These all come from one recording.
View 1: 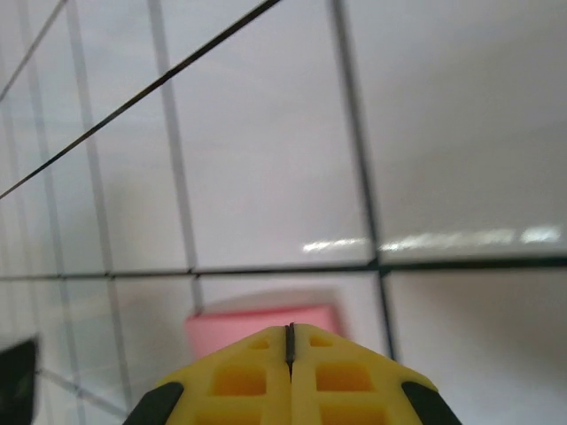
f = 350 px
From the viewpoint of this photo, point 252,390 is 7.3 centimetres away.
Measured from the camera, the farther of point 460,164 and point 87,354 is point 87,354.
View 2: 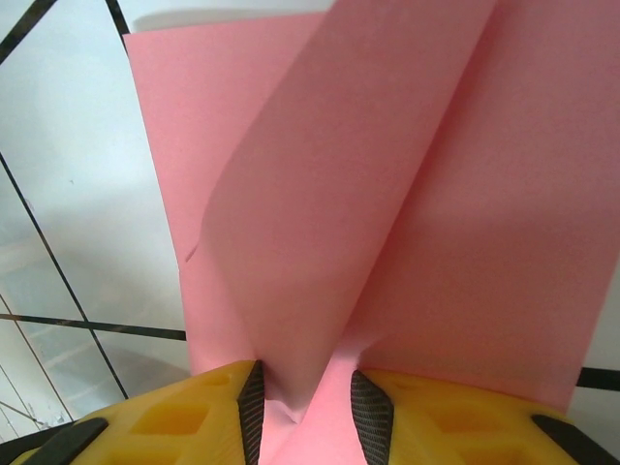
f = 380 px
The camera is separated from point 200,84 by 7.3 centimetres.
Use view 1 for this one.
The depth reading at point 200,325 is 17.5 centimetres.
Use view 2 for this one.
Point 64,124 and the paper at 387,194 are 9.5 centimetres apart.
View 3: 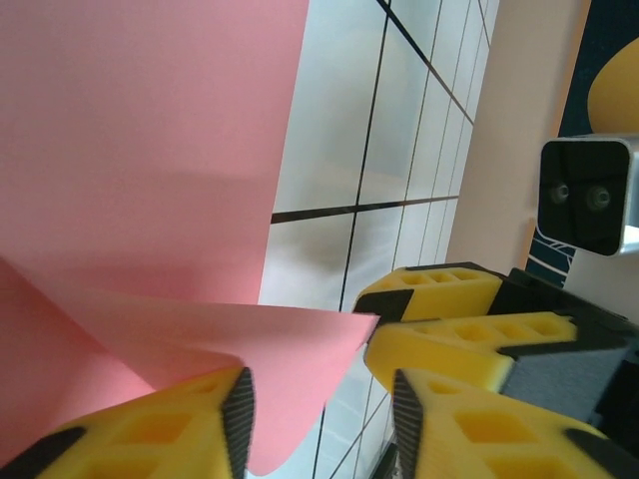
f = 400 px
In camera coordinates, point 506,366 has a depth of 10.5 centimetres.
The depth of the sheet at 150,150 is 9.1 centimetres.
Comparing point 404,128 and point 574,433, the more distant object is point 404,128.
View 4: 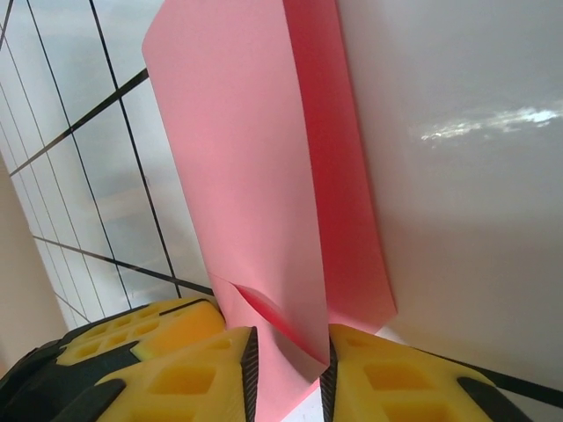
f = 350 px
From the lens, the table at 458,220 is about 7.2 centimetres away.
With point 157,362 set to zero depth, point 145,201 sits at 11.6 centimetres.
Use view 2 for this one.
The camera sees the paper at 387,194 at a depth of 6.2 centimetres.
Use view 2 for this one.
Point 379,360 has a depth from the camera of 7.8 centimetres.
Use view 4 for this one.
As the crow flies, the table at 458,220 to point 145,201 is 15.8 centimetres.
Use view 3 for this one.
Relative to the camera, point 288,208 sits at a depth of 15.1 centimetres.
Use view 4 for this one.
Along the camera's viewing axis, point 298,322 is 9.8 centimetres out.
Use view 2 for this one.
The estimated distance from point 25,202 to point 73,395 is 12.9 centimetres.
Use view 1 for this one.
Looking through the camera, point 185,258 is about 17.9 centimetres away.
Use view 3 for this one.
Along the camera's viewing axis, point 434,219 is 43.6 centimetres out.
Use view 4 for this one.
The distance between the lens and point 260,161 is 9.4 centimetres.
